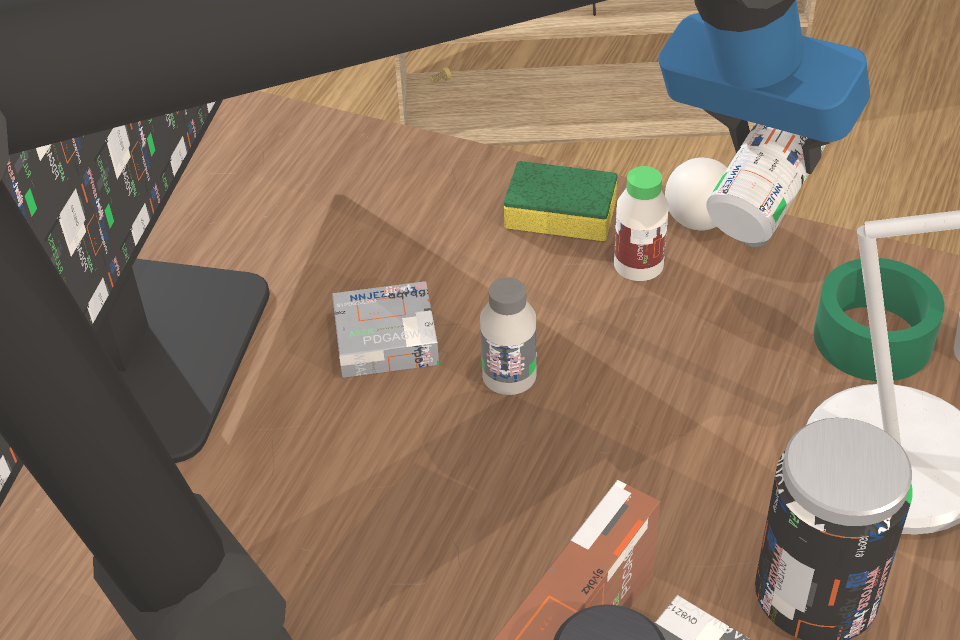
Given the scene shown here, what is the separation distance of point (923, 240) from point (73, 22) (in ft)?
6.659

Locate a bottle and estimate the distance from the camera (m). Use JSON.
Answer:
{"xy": [508, 338], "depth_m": 1.126}

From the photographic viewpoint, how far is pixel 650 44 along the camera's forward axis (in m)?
2.827

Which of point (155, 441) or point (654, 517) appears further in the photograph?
point (654, 517)

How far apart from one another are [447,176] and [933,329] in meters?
0.486

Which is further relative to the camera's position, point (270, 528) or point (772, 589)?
point (270, 528)

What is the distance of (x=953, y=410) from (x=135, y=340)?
681 millimetres

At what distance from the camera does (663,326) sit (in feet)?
4.019

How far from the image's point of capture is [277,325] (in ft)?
4.070

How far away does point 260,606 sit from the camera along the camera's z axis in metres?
0.866

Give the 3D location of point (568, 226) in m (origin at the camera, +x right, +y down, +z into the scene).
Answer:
(0.082, -0.086, 1.299)

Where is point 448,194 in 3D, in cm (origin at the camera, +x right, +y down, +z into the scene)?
(-3.0, -12.1, 135.8)

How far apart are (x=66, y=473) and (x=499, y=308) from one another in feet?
1.516

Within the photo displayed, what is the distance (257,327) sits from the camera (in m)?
1.239

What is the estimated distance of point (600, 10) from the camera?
249.3cm

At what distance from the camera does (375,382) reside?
1.189 meters

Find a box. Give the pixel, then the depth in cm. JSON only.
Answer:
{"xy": [385, 329], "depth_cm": 119.3}

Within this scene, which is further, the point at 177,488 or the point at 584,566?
the point at 584,566

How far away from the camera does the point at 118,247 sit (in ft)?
3.693
